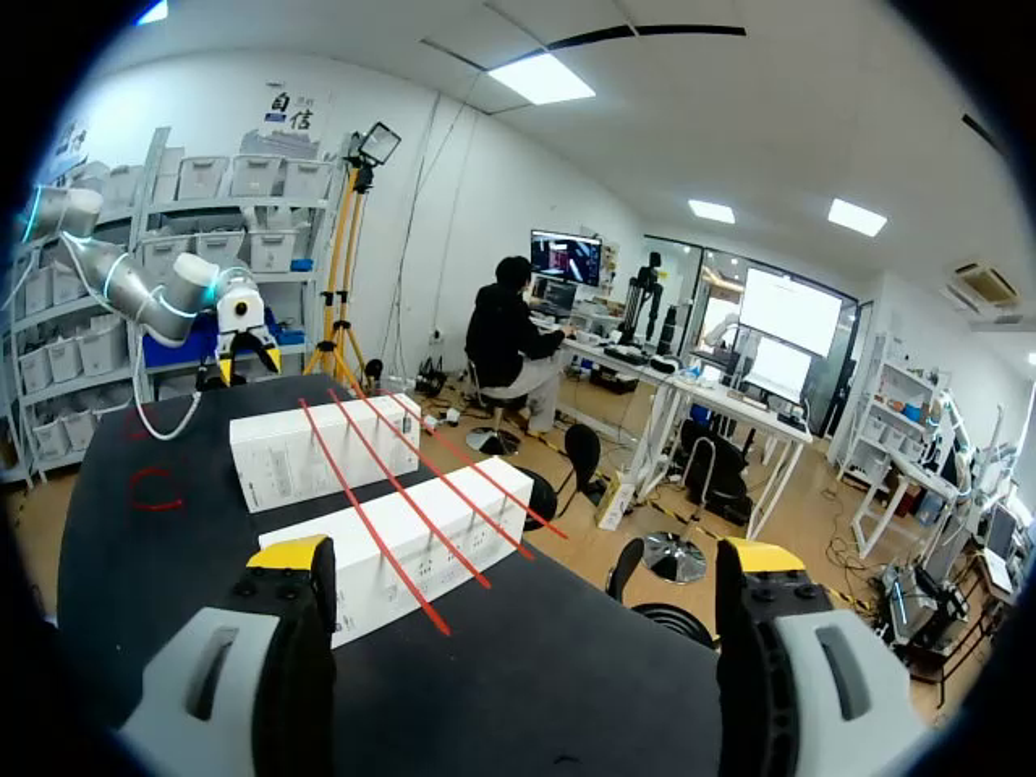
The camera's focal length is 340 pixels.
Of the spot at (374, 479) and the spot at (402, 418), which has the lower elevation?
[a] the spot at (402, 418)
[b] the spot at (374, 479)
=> b
